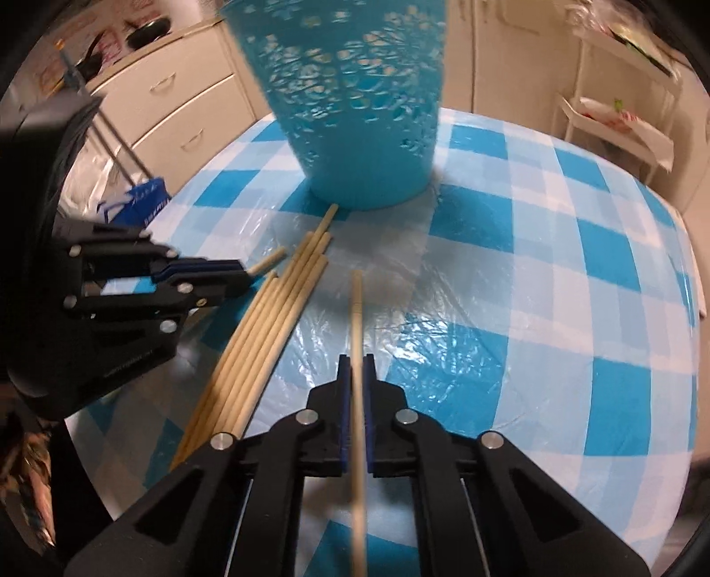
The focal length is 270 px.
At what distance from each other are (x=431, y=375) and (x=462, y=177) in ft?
0.509

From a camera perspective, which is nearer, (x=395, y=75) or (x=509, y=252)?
(x=395, y=75)

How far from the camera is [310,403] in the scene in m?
0.092

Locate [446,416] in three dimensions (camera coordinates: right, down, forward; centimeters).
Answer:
(4.1, 5.4, 11.1)

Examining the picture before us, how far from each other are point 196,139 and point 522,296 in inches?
53.99

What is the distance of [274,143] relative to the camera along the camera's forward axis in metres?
0.262

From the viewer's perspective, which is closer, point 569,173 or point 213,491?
point 213,491

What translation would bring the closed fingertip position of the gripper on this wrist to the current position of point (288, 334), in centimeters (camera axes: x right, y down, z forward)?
(-3.8, -1.6, 1.5)

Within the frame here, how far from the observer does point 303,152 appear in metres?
0.153

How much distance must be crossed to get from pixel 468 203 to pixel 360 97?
0.352 feet

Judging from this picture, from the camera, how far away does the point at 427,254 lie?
0.158m

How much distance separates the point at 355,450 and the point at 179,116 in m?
1.343

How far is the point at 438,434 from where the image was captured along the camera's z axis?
7.0 cm

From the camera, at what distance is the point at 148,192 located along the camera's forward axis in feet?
1.592

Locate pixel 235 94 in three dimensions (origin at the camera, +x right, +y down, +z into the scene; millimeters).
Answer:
(-622, -1039, 1009)

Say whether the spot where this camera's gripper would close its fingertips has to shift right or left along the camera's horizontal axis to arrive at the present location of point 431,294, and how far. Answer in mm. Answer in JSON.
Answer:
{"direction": "right", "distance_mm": 39}

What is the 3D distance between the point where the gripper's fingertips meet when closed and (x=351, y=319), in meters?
0.029

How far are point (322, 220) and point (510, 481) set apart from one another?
0.579 feet

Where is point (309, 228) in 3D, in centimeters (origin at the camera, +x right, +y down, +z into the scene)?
(-3.3, -4.8, 18.3)

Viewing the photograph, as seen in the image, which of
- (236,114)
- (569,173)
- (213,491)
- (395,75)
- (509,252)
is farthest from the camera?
(236,114)

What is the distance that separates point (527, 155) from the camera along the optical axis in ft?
0.646

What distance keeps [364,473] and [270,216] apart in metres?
0.183

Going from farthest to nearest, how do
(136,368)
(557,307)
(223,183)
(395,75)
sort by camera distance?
(223,183) > (557,307) > (395,75) > (136,368)

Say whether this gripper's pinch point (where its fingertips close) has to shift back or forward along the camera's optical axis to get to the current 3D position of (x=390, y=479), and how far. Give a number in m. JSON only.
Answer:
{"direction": "back", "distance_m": 0.028}

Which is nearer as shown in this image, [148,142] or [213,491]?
[213,491]

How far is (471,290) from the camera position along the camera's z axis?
142mm

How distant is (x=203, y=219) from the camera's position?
0.701 feet
